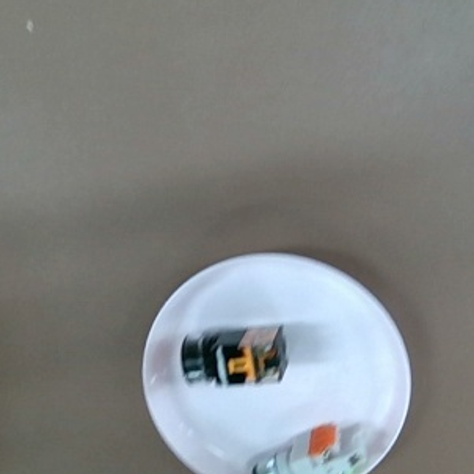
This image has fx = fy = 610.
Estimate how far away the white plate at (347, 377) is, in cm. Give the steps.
Physical size ≈ 18.6 cm
Opposite edges: (143, 378), (410, 378)
Size in the image = 410 - 143 = 267 px
Depth = focal length · physical size / size in the image = 610 · 18.6 / 267 = 42.5 cm
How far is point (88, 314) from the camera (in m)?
0.438
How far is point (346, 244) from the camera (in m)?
0.400
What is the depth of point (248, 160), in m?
0.391
